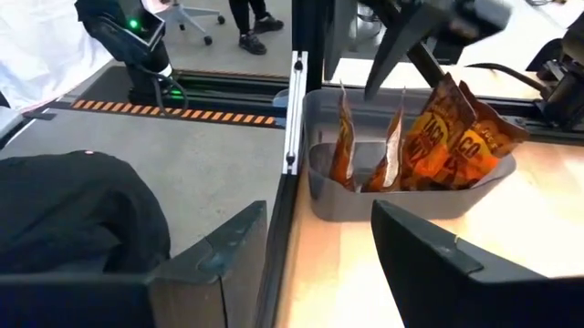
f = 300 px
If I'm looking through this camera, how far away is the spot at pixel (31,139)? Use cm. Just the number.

163.6

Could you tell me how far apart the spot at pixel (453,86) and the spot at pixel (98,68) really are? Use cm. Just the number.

250.7

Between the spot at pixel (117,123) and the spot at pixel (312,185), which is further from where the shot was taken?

spot at pixel (117,123)

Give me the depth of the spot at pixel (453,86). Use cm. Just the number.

28.8

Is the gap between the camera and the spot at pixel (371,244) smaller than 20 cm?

no

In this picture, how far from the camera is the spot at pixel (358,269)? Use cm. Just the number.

29.1

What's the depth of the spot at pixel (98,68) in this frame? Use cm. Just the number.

214.9

